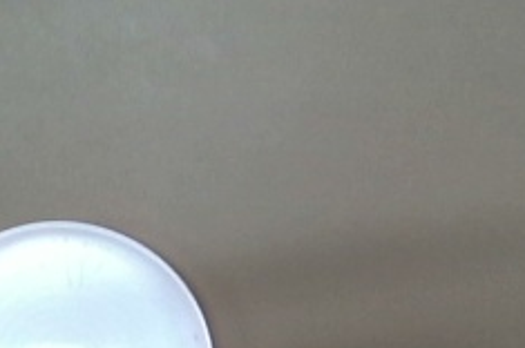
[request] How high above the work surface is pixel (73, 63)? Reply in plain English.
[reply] It's 0.000 m up.
